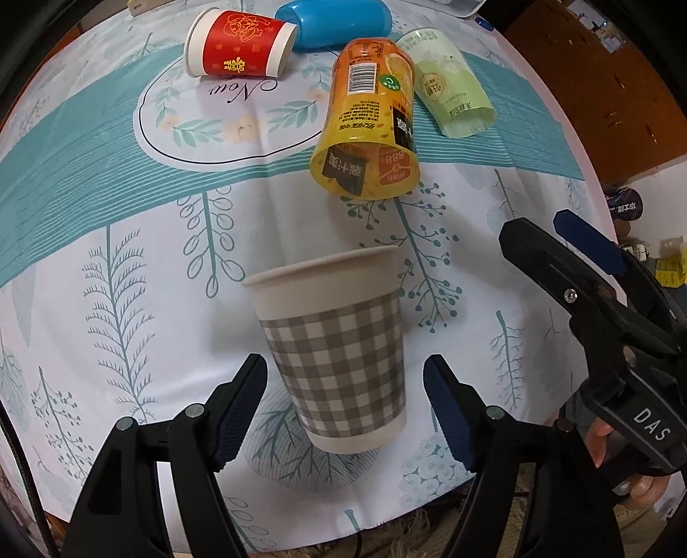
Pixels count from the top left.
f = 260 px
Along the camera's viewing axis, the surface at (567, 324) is 215 mm out.
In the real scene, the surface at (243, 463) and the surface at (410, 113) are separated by 245 mm, point to point.
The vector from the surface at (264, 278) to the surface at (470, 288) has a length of 157 mm.
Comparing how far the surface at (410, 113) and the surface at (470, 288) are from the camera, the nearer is the surface at (410, 113).
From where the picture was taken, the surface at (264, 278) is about 92 mm away.
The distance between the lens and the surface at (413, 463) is 161 mm.
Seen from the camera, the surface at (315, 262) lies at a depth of 88 mm.
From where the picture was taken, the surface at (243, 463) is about 136 mm away.
